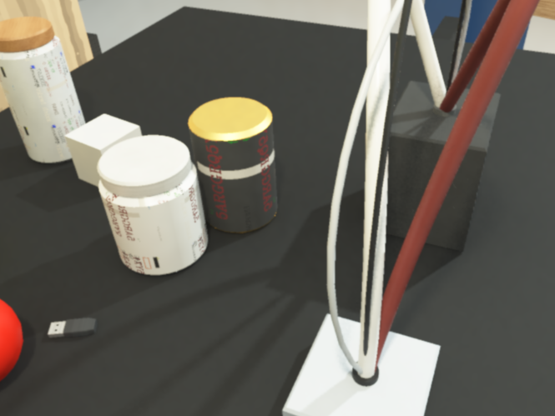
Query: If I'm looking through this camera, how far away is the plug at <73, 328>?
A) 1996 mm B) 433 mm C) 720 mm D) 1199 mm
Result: B)
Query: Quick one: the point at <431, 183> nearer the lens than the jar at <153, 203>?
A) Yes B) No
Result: A)
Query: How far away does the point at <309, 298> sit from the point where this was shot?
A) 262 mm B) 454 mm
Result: B)
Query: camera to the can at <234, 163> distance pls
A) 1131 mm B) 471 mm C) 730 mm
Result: B)
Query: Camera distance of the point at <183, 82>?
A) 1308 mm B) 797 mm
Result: B)
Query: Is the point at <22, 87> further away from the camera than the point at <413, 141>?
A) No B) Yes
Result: B)
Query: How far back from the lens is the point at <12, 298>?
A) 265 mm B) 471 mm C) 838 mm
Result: B)
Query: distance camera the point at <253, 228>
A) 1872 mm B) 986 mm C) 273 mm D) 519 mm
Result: D)
